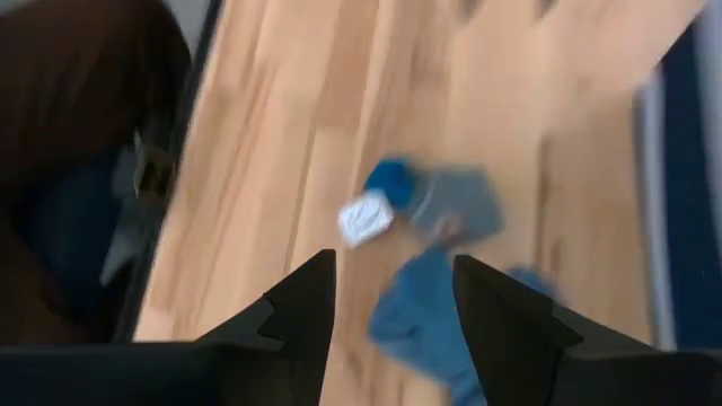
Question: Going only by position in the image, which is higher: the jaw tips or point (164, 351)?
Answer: The jaw tips.

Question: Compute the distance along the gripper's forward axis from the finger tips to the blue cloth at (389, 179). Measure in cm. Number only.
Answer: 22.6

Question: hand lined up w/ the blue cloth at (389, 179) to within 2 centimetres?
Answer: Nope.

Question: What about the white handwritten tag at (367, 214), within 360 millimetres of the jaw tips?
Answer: Yep.

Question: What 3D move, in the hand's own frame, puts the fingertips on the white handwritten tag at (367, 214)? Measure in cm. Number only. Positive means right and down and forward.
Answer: (-0.7, 6.9, 21.0)

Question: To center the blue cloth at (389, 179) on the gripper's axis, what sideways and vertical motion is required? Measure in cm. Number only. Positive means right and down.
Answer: (1.3, 4.1)

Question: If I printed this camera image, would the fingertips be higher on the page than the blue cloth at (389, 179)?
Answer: Nope.

